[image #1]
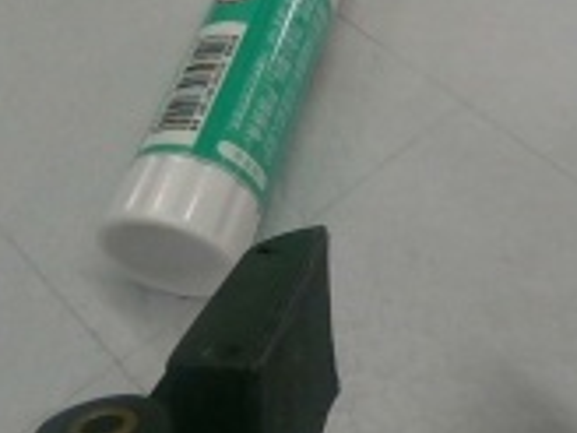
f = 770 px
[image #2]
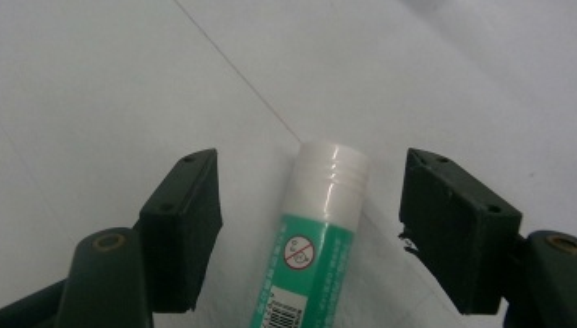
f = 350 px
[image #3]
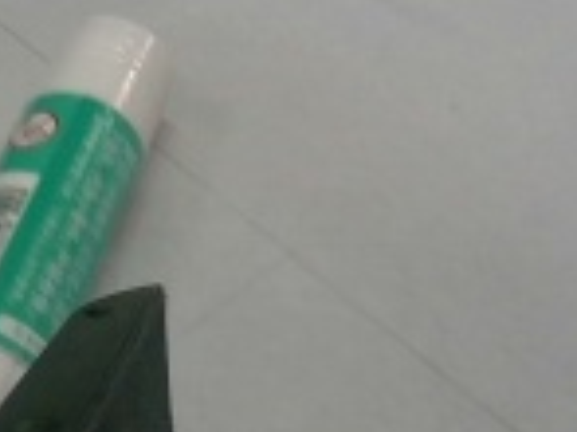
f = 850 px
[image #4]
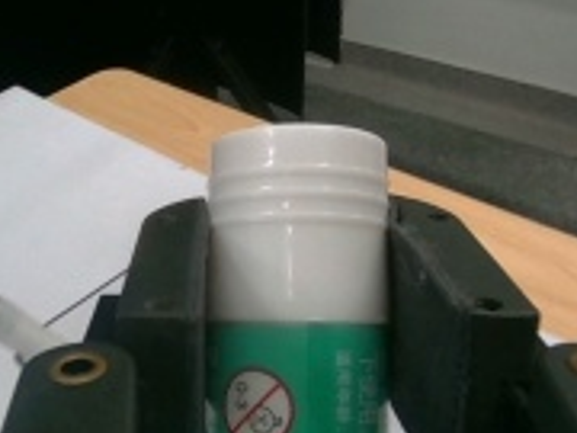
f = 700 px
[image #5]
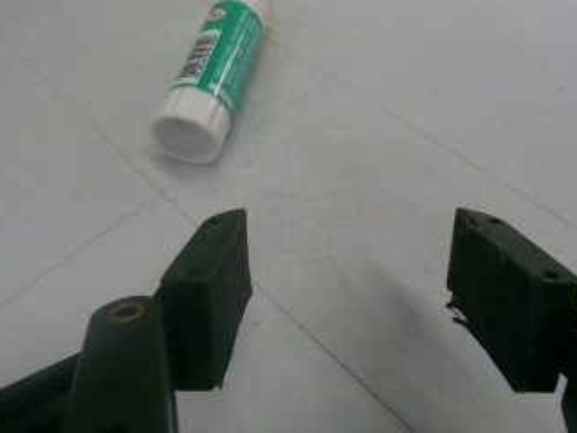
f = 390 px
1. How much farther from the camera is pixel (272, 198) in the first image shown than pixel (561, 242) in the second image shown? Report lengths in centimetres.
9.8
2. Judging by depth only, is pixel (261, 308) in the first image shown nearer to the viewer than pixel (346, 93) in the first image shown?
Yes.
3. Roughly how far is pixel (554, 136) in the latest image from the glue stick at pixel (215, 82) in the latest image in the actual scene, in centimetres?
14.2
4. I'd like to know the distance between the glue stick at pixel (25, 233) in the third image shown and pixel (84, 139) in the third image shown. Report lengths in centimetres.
2.5
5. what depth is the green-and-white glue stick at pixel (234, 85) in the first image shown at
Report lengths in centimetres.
14.7
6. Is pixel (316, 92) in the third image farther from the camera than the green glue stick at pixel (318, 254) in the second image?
Yes.
